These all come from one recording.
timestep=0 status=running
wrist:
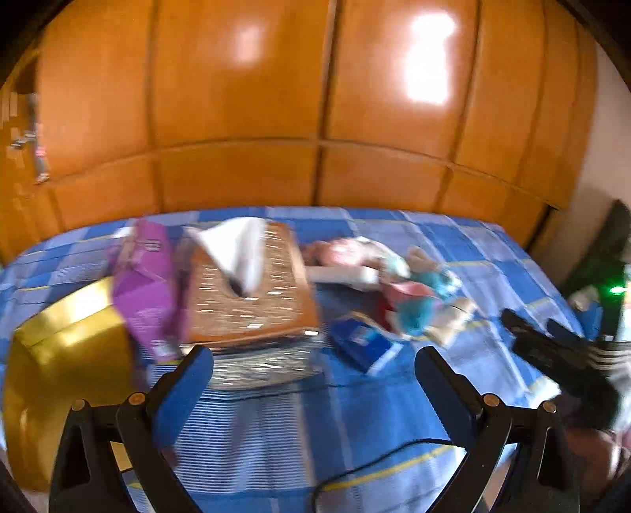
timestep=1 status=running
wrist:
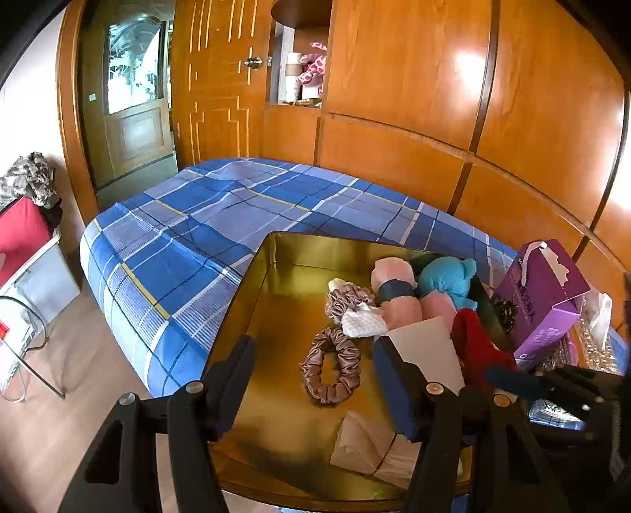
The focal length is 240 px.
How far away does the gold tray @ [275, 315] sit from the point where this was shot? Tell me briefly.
Maybe 26.3cm.

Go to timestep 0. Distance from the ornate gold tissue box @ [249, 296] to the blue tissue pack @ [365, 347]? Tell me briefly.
Estimated: 14.6cm.

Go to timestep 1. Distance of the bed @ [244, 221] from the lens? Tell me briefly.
Estimated at 39.5cm.

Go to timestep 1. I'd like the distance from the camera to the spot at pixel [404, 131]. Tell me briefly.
Around 45.9cm.

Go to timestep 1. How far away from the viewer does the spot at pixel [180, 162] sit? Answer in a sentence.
It's 154.3cm away.

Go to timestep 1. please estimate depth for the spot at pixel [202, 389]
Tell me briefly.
Looks like 7.1cm.

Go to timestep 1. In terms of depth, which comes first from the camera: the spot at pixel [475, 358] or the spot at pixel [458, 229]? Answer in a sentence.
The spot at pixel [475, 358] is closer.

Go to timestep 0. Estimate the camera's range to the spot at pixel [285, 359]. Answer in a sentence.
Its depth is about 19.5cm.

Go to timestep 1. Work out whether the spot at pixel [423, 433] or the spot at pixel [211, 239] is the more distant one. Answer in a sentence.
The spot at pixel [211, 239], it's more distant.

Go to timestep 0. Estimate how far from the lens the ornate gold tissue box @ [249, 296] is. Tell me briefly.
Estimated at 20.2cm.

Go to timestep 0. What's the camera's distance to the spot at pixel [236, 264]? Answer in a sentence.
That's 22.0cm.

